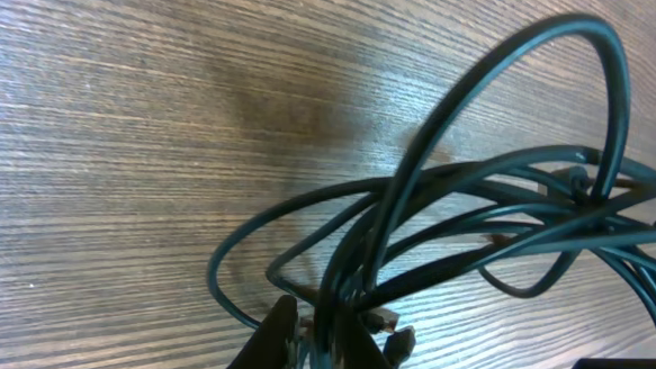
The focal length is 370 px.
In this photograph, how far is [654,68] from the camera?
273 millimetres

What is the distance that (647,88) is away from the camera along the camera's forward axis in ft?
0.911

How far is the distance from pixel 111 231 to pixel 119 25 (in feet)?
0.213

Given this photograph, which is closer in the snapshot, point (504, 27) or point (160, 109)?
point (160, 109)

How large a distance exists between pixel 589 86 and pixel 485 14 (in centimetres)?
11.3

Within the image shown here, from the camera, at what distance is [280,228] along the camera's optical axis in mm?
152

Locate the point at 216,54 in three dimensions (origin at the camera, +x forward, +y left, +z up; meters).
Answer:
(0.120, 0.037, 0.043)

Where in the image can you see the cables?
(486, 214)

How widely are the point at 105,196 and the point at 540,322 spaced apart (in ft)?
1.092

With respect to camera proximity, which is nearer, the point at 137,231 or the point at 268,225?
the point at 137,231

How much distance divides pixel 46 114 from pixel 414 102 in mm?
139

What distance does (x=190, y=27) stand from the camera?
114 mm

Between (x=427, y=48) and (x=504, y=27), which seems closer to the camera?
(x=427, y=48)

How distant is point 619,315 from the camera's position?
398mm

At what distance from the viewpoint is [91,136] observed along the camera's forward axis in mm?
109

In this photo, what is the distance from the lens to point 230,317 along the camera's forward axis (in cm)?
15.2

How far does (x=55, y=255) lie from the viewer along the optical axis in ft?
0.370

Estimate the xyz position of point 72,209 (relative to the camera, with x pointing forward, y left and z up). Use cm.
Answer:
(11.1, 8.0, -0.8)
